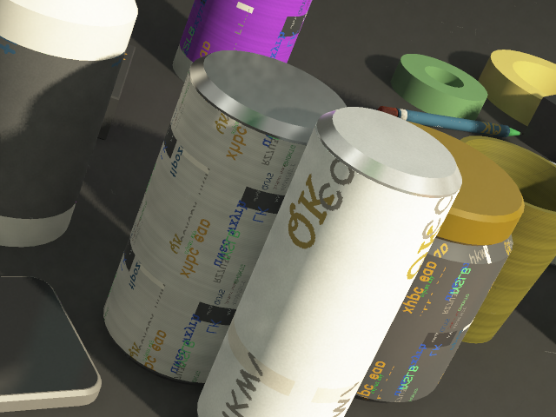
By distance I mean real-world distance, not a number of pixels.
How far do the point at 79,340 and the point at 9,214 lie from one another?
0.244 ft

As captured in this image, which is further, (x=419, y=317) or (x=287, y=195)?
(x=419, y=317)

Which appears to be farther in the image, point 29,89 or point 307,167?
point 29,89

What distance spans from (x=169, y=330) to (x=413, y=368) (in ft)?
0.356

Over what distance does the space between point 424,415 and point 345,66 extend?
40.0cm

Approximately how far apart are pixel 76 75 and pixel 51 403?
5.22 inches

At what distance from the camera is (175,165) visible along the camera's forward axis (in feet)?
1.364

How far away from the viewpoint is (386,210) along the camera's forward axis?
360 mm

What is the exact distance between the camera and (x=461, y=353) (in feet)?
1.807

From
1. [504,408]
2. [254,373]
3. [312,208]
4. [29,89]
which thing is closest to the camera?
[312,208]

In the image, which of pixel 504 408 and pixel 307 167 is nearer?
pixel 307 167

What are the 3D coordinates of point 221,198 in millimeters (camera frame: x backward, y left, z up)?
(-408, 21, 4)

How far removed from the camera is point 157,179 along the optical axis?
1.400 ft

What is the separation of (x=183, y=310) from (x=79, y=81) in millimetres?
104

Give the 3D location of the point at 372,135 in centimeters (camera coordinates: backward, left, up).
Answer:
(-37.5, -3.1, 2.4)

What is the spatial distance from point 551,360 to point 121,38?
27.7cm

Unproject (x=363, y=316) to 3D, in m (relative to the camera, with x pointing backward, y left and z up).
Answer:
(-0.382, -0.029, -0.037)

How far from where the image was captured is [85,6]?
442 millimetres

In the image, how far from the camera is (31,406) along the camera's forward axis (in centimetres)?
40.5

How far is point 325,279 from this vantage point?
1.228ft

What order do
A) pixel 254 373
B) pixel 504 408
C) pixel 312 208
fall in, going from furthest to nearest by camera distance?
pixel 504 408 > pixel 254 373 > pixel 312 208

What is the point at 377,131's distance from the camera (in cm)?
37.9

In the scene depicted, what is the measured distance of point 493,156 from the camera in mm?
572
